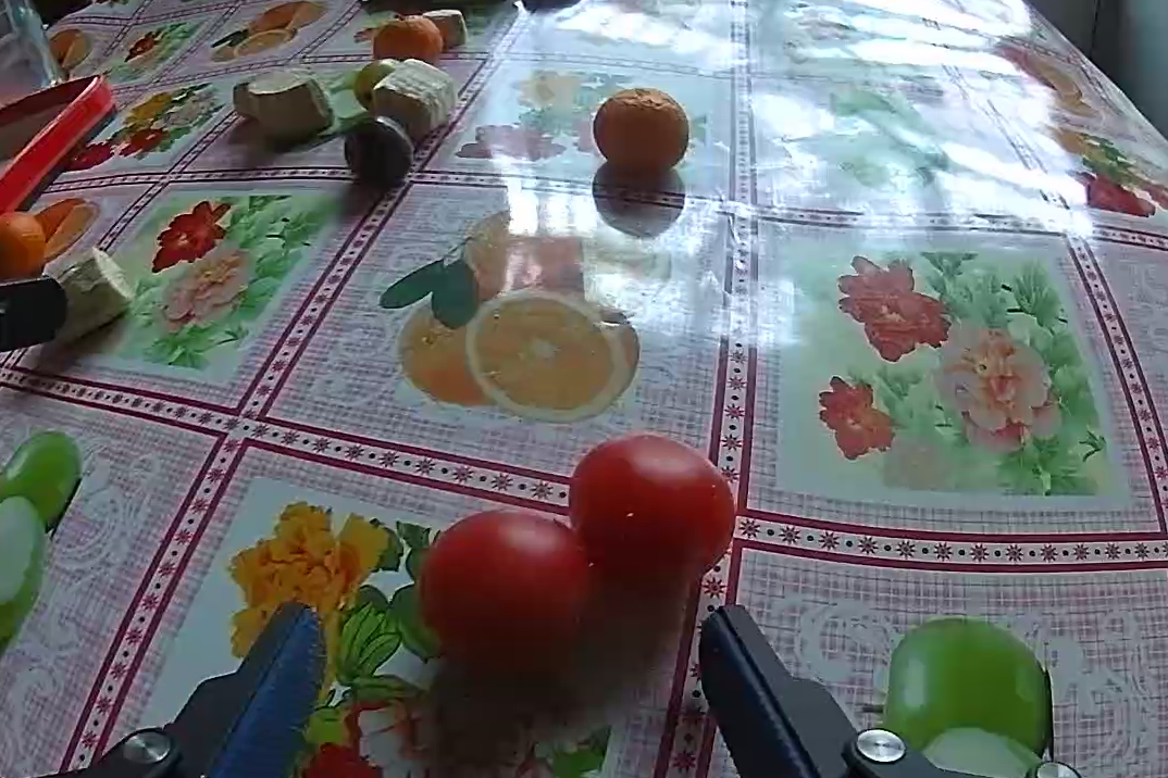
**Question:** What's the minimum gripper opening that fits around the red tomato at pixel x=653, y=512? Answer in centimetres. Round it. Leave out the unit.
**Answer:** 3

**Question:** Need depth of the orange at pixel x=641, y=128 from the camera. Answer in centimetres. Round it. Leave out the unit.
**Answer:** 21

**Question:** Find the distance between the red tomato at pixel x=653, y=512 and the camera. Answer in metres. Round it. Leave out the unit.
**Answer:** 0.12

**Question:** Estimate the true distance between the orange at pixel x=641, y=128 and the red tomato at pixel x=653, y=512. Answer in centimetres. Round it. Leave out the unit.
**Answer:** 15

